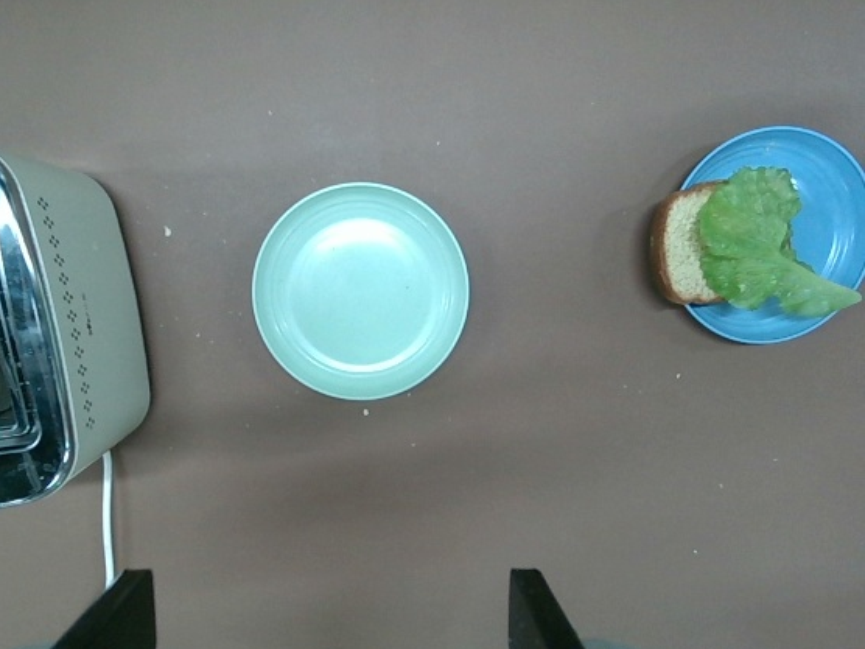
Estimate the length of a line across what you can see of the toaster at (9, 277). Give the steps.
Physical size ≈ 23.6 cm
Endpoints: (9, 154), (9, 505)
Apparent size = 505 - 154 = 351 px
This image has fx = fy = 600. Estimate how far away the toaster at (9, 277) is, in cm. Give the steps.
Distance = focal length · physical size / apparent size = 600 · 23.6 / 351 = 40.3 cm
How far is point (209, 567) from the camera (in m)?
0.619
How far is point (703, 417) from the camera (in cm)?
60.6
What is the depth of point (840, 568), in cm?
63.7
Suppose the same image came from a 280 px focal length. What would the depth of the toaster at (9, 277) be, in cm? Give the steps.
Distance = focal length · physical size / apparent size = 280 · 23.6 / 351 = 18.8 cm
